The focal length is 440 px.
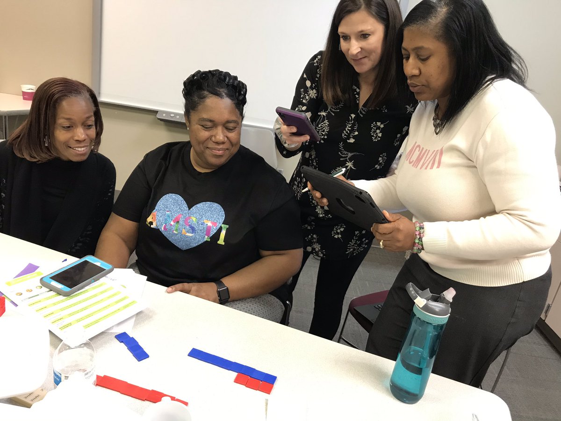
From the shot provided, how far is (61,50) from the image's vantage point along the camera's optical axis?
325 centimetres

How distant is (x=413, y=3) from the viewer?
2.92m

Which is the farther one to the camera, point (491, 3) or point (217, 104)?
point (491, 3)

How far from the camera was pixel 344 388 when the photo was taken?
0.96m

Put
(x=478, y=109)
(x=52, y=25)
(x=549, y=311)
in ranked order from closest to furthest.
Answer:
(x=478, y=109) → (x=549, y=311) → (x=52, y=25)

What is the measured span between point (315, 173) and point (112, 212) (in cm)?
78

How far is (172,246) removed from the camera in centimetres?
150

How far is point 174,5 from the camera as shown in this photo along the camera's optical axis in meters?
2.98

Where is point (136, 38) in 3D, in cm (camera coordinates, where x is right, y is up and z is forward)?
(-102, 122, 309)

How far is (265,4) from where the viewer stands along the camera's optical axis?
9.51 feet

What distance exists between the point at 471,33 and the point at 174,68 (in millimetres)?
2501

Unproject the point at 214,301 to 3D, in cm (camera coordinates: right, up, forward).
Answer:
(-21, -29, 139)

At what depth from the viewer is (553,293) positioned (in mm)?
2598

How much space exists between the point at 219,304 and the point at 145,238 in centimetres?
49

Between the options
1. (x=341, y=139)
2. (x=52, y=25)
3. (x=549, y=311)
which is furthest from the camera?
(x=52, y=25)

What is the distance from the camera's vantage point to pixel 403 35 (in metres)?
1.16

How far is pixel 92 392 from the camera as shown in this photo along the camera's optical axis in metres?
0.63

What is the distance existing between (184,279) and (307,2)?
2142 mm

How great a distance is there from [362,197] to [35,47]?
3.22 m

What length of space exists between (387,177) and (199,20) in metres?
2.14

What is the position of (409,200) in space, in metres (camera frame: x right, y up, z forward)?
(0.37, 0.03, 1.26)

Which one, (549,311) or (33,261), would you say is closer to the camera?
(33,261)
